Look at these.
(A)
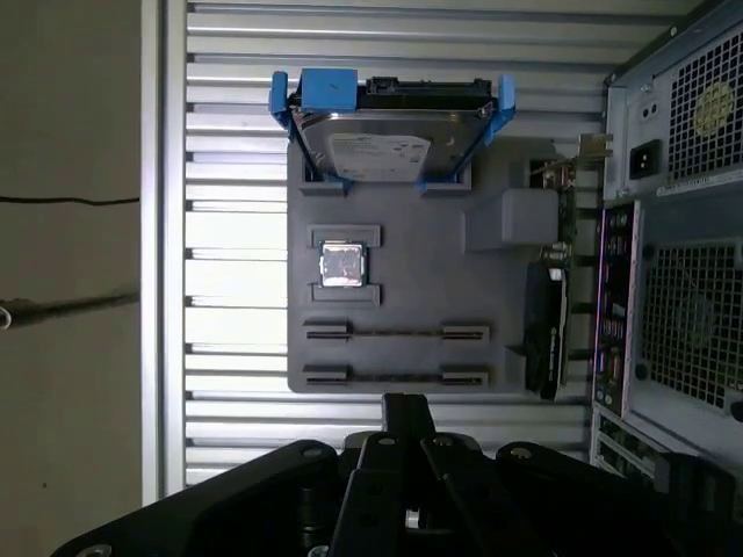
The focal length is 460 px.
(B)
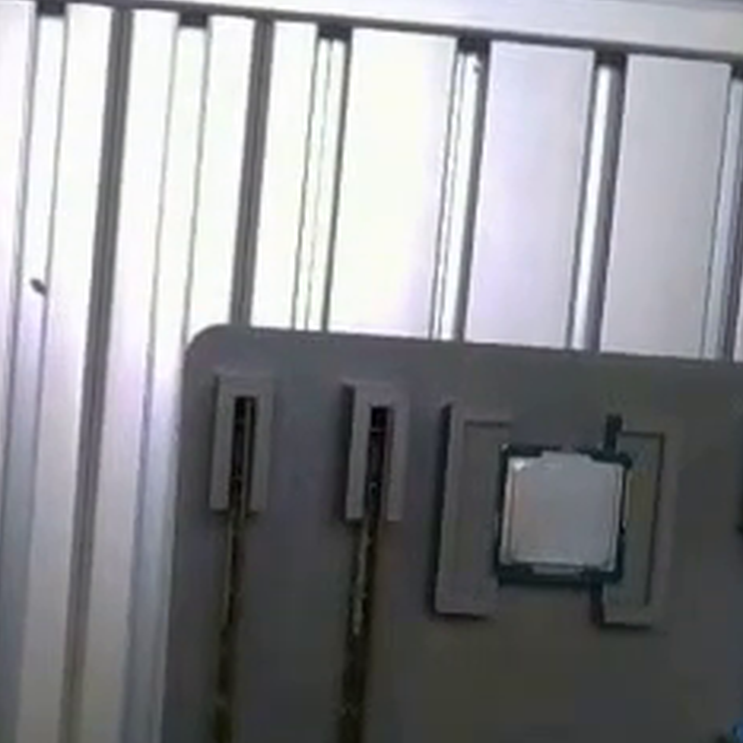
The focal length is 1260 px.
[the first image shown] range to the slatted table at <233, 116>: 37.1 centimetres
